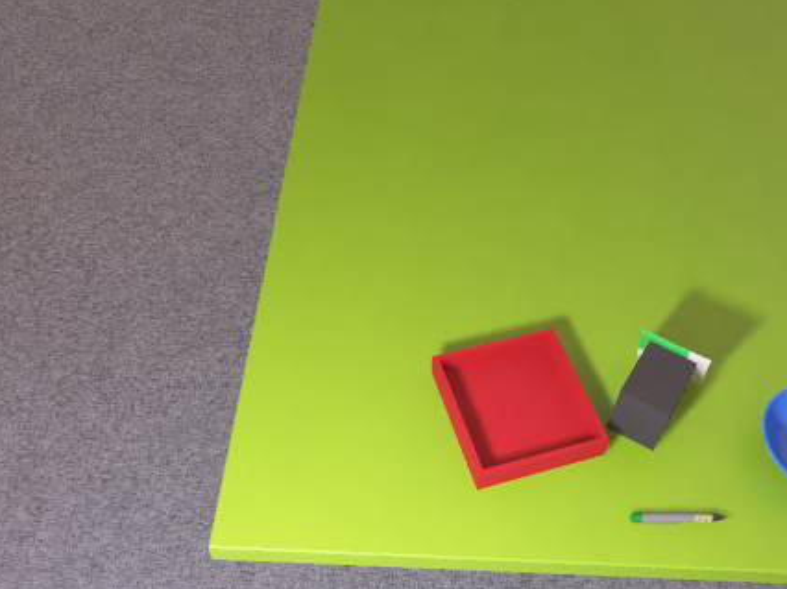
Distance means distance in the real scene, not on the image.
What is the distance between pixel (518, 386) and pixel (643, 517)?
Approx. 19.9 cm
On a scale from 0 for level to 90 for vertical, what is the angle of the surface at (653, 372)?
Approx. 0°
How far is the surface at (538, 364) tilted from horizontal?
Approx. 0°
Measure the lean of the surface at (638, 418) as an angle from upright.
Approx. 0°
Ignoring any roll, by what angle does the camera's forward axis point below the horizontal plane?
Approx. 50°
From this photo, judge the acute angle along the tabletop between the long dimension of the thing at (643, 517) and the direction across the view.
Approx. 1°
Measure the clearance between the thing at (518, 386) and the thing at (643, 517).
Approx. 7.2 cm
